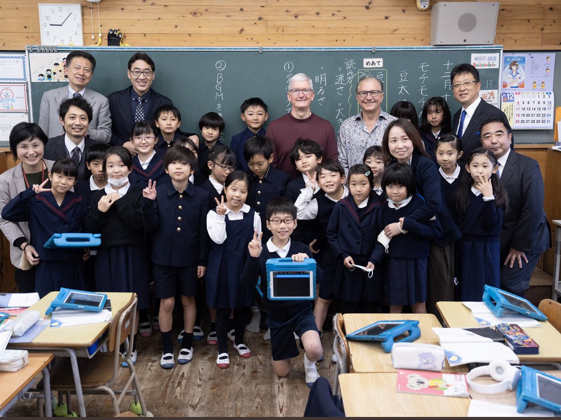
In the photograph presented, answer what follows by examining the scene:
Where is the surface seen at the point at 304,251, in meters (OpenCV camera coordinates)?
(0.13, 0.23, 3.00)

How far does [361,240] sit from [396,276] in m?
0.29

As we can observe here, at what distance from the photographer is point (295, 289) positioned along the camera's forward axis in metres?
2.66

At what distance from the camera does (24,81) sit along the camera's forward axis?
4.74 m

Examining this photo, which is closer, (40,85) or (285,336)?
(285,336)

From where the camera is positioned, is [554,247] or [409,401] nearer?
[409,401]

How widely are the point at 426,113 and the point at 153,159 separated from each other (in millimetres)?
2047

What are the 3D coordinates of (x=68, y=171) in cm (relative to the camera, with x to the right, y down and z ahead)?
(-123, -23, 316)

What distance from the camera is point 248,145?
356 centimetres

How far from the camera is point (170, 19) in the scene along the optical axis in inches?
187

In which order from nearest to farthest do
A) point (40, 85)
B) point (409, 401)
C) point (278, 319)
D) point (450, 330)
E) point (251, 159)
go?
point (409, 401)
point (450, 330)
point (278, 319)
point (251, 159)
point (40, 85)

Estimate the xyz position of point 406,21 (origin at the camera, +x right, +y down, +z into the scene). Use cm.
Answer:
(112, -167, 482)

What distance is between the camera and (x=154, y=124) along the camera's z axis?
4.06 meters

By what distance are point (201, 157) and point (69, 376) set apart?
1.96 meters

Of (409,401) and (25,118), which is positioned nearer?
(409,401)

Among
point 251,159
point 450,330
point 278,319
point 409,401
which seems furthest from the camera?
point 251,159

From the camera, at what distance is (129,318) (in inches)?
103

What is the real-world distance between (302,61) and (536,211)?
215 centimetres

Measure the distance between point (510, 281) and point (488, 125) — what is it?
3.28 feet

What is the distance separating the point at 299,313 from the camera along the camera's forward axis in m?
2.99

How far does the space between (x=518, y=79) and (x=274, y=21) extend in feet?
7.33

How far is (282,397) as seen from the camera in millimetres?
2986

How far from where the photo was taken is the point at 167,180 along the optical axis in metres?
3.55
